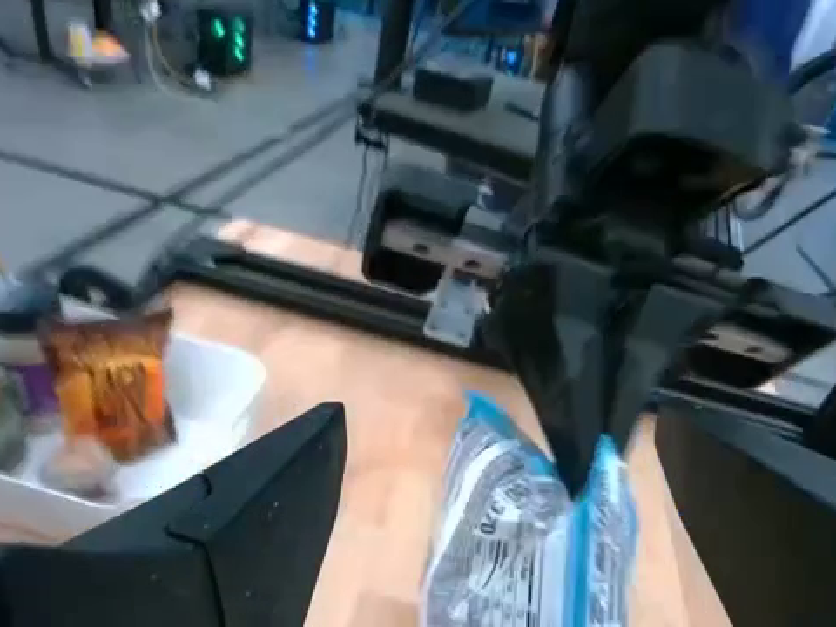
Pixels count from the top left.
gripper axis vs the packet at (537, 521): inside 0.03 meters? Write 1 for yes and 0 for no.
=> 0
Question for the scene: gripper goes 0.079 meters ahead in its facing direction — is the packet at (537, 521) still beyond it? Write 1 for yes and 0 for no.
=> 0
